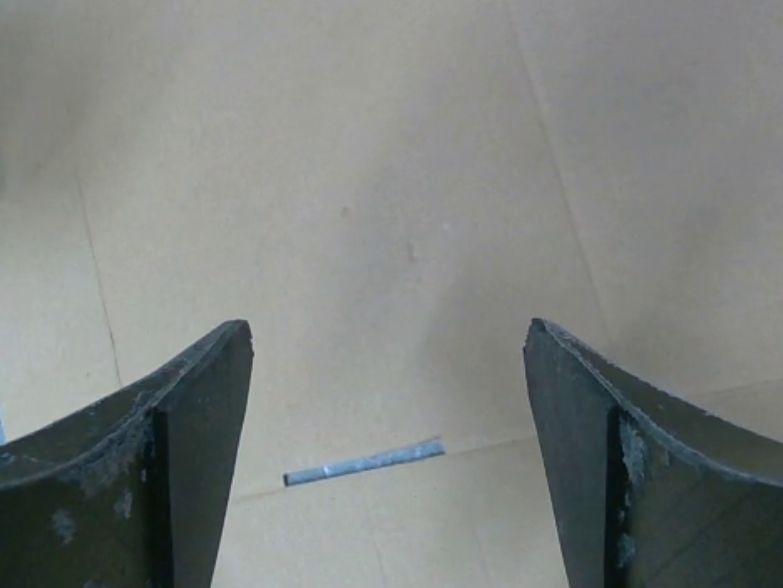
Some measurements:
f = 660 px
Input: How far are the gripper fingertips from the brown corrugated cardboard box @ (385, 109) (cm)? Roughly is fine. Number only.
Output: 10
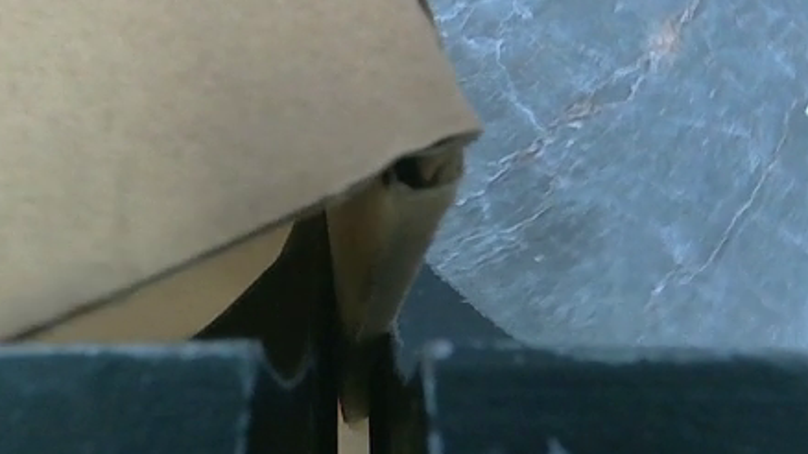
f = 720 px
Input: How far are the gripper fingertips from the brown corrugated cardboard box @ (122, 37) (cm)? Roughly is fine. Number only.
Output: 9
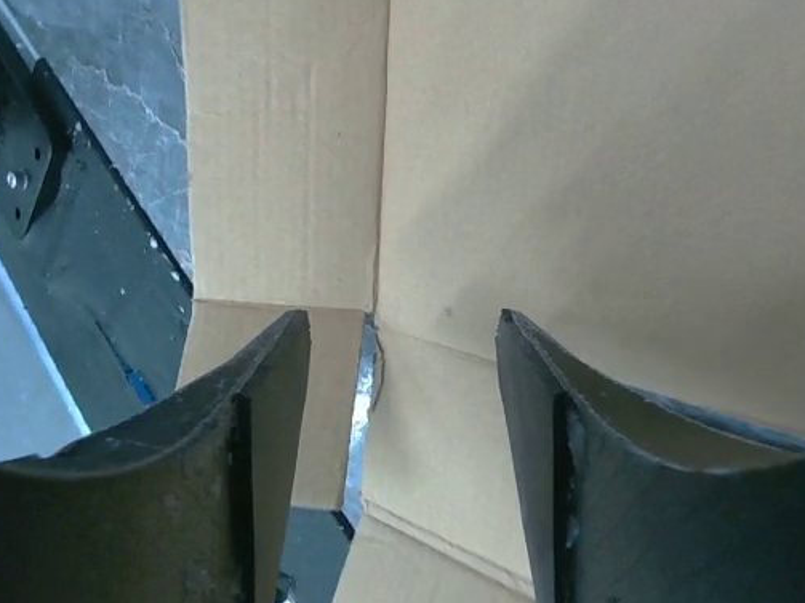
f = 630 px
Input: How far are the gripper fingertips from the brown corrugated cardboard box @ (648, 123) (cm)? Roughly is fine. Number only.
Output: 7
